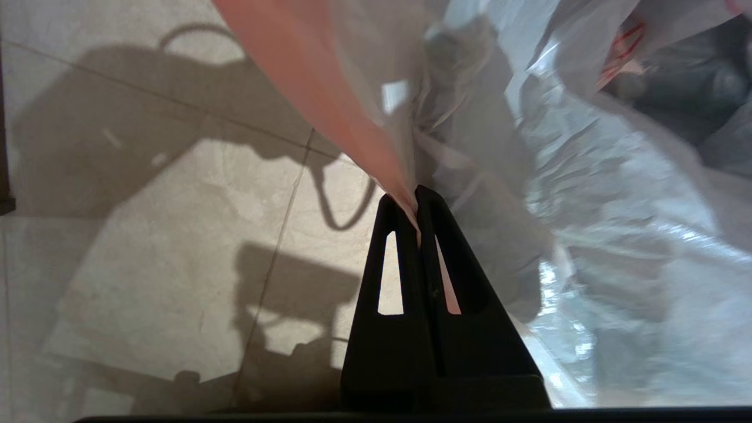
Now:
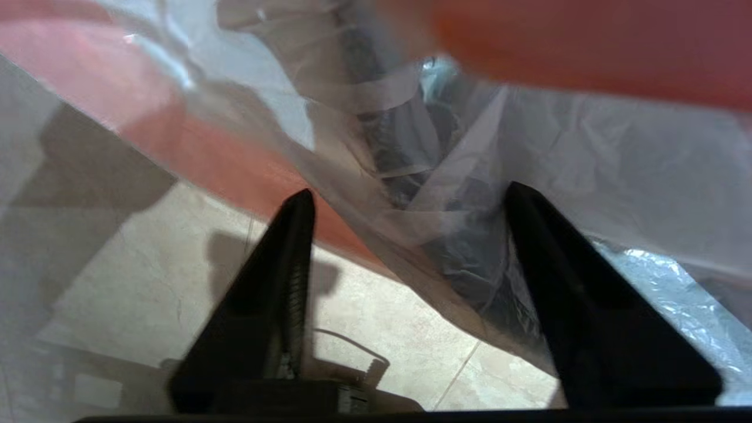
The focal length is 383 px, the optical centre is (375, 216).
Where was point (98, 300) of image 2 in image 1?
[121, 311]
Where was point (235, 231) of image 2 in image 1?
[264, 242]
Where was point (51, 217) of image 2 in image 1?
[85, 228]
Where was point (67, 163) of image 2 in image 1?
[109, 176]
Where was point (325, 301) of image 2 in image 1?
[346, 310]
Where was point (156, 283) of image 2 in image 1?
[182, 294]
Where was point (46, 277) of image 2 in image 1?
[70, 288]
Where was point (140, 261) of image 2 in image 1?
[168, 272]
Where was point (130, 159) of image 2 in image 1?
[170, 173]
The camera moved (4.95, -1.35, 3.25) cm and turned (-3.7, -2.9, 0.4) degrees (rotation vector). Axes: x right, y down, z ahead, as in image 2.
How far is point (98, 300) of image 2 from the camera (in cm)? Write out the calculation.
Match in image 1: (121, 311)
Lens distortion: small
Without the rotation = (121, 311) rotated by (3.7, 2.9, -0.4) degrees = (152, 284)
Shift in x = 152 − 98 = 54 px
Pixels from centre = 152 − 375 = -223 px
Depth = (focal length × move right − pixels from centre × move ahead) ÷ shift = (383 × 4.95 − (-223) × 3.25) ÷ 54 = (1895.85 − (-724.75)) ÷ 54 = 2620.6 ÷ 54 = 48.5 cm
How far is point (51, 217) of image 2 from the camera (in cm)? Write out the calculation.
Match in image 1: (85, 228)
Lens distortion: small
Without the rotation = (85, 228) rotated by (3.7, 2.9, -0.4) degrees = (114, 205)
Shift in x = 114 − 51 = 63 px
Pixels from centre = 114 − 375 = -261 px
Depth = (focal length × move right − pixels from centre × move ahead) ÷ shift = (383 × 4.95 − (-261) × 3.25) ÷ 63 = (1895.85 − (-848.25)) ÷ 63 = 2744.1 ÷ 63 = 43.6 cm
